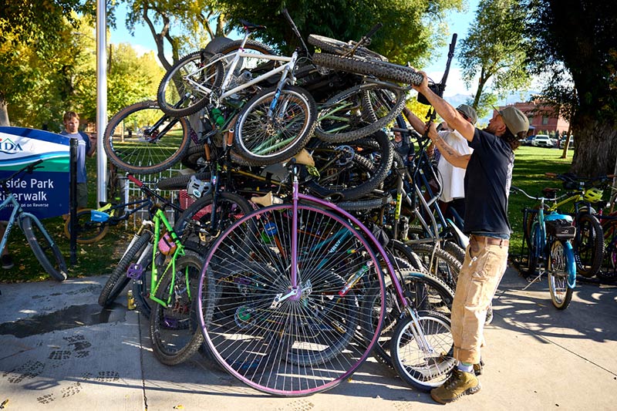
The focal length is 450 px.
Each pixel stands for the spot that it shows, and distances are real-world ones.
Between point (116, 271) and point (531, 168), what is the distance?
2272cm

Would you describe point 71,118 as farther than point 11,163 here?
Yes

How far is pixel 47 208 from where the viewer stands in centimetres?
570

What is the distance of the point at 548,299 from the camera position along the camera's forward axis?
5.49 metres

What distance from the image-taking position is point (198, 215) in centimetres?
458

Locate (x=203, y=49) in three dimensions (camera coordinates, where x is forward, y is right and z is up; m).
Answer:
(4.99, -1.16, 1.73)

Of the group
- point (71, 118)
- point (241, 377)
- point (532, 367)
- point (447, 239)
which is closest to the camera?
point (241, 377)

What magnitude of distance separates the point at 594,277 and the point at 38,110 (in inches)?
996

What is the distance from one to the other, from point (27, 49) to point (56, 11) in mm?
8663

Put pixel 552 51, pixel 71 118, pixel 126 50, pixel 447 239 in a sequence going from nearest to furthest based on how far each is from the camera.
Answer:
pixel 447 239
pixel 71 118
pixel 552 51
pixel 126 50

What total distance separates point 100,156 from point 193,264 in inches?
156

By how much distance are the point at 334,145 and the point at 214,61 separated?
1.55 metres

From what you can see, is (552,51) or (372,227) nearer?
(372,227)

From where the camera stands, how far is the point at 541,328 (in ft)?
15.3

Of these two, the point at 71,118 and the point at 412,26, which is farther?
the point at 412,26

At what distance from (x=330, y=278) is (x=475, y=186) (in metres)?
1.35

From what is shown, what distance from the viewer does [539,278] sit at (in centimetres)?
617

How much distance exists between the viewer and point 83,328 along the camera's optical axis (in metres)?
4.11

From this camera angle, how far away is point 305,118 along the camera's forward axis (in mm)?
3980

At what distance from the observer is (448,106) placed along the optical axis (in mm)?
3141

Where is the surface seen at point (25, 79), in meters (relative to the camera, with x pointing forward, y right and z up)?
(17.00, -10.72, 4.77)

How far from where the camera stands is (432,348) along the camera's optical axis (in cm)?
346

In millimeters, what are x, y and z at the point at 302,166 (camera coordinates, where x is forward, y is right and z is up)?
(4027, -52, 347)
